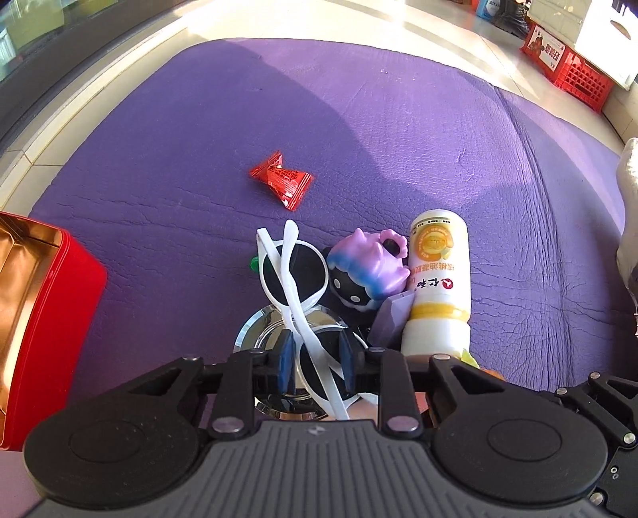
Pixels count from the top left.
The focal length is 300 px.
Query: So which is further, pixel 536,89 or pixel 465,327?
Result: pixel 536,89
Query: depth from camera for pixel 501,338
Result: roughly 7.9 inches
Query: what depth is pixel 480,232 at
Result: roughly 9.7 inches
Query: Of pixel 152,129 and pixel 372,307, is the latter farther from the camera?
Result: no
